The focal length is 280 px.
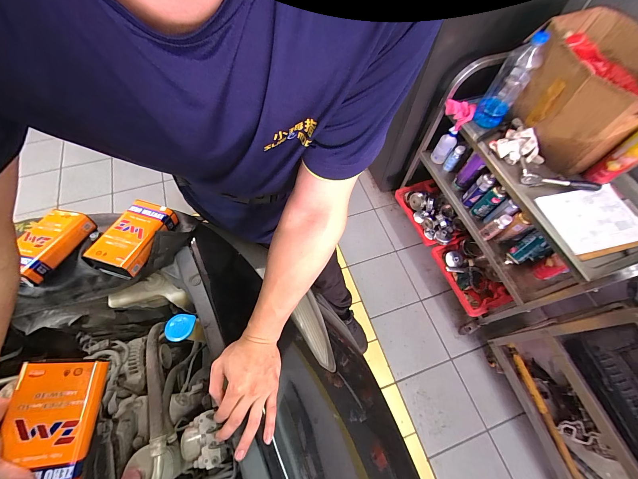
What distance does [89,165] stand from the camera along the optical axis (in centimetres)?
175.6

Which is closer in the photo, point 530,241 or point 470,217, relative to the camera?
point 530,241

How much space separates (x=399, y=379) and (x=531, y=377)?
0.568m

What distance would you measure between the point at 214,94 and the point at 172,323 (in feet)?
1.892

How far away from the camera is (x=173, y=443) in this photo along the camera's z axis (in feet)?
1.871

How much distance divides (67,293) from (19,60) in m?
0.675

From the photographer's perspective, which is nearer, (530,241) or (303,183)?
(303,183)

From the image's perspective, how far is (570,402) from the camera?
117.9 centimetres

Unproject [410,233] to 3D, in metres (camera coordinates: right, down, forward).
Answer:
(0.554, -0.041, 1.683)

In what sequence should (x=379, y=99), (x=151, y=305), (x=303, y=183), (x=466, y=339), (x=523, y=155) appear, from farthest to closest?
(x=466, y=339), (x=523, y=155), (x=151, y=305), (x=303, y=183), (x=379, y=99)

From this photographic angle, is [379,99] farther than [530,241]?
No

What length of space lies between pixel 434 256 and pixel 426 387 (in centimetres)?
62.7

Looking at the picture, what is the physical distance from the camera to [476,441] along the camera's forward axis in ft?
4.051

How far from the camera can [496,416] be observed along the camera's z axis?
1.262 m

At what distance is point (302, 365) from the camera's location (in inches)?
26.08

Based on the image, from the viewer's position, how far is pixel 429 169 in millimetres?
1383

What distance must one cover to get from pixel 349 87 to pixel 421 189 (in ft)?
4.683

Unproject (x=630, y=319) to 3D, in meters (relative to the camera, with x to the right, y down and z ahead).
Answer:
(0.826, 0.211, 0.740)

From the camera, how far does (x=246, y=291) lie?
2.077ft

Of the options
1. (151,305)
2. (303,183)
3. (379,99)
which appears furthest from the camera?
(151,305)

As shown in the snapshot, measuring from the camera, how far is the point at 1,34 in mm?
182

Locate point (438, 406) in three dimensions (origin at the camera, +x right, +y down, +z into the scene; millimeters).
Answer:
(547, 765, 1282)

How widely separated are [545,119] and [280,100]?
1076 mm
